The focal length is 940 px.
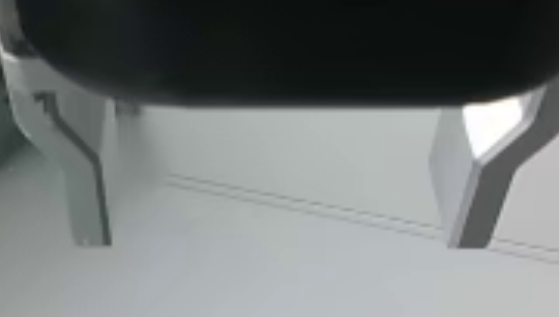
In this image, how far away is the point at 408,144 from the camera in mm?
1578

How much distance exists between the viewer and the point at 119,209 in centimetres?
185.2

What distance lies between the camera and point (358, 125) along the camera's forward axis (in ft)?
5.266

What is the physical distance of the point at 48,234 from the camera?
1.811m

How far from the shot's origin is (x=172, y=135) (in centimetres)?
182.7

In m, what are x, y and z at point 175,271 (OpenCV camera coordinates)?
(-0.185, 0.202, 1.664)

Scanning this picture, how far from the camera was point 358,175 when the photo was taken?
166.3cm

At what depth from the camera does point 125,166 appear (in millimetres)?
1997

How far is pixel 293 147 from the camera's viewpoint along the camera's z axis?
169.9 centimetres

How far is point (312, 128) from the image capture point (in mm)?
1658

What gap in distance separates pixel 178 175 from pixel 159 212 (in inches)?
3.69

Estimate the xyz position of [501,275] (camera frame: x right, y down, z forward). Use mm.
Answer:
(361, 191, 1578)

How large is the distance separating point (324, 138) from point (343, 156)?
0.151 feet

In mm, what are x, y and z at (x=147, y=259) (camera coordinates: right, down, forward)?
(-240, 184, 1703)

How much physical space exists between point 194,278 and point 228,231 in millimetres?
141
